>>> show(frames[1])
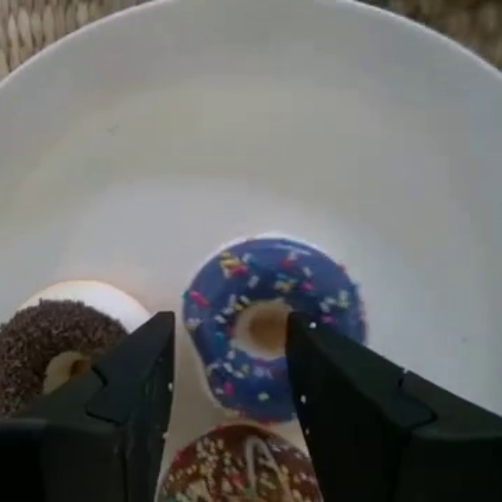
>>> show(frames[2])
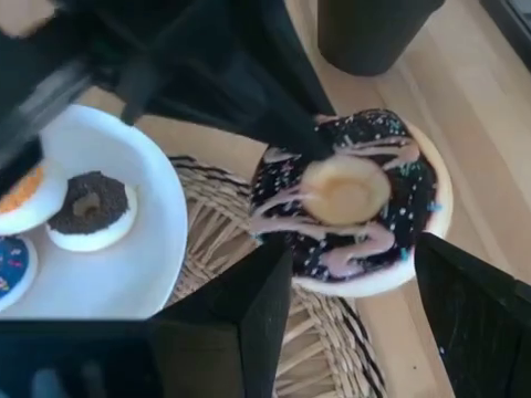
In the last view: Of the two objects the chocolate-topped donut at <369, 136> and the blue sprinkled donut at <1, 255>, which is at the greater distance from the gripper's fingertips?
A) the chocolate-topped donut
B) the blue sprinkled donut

B

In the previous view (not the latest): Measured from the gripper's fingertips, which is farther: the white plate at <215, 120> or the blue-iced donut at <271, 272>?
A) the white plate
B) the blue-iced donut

A

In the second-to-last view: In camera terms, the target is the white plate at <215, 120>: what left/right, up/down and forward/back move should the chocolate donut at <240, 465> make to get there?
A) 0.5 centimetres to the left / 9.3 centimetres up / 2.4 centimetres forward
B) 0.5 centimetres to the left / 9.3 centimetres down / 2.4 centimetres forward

A

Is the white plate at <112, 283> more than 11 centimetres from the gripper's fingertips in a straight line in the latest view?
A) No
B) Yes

B

